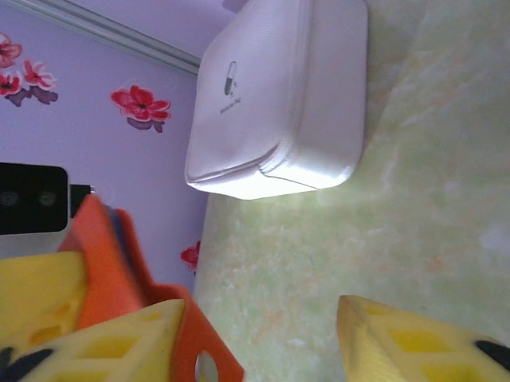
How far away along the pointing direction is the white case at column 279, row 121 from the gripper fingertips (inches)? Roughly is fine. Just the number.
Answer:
8
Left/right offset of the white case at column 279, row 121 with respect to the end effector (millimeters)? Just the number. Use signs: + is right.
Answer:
+18
